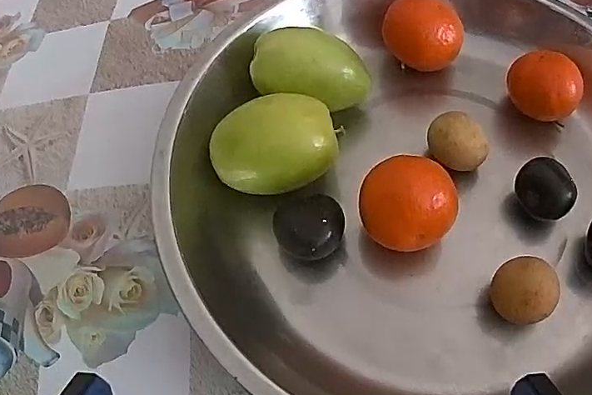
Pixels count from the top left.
(1) At what distance from the camera does the orange located at (x=409, y=196) appear?
A: 334 millimetres
B: 174 millimetres
Solution: B
(2) What's the orange located at (x=409, y=196)'s width?
A: 18 millimetres
B: 36 millimetres
Solution: B
